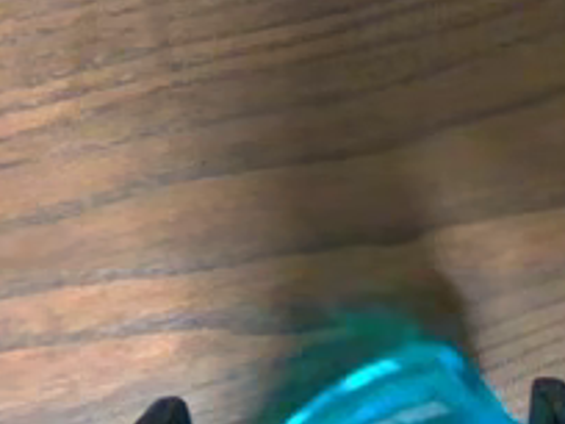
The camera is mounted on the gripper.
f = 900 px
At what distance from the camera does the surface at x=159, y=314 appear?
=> 24.5 centimeters.
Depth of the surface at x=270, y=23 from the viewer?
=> 25.5 centimeters.
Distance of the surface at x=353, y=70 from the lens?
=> 25.2 centimeters.
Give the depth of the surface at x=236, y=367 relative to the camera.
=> 24.3 centimeters.
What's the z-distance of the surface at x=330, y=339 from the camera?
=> 24.3 centimeters.
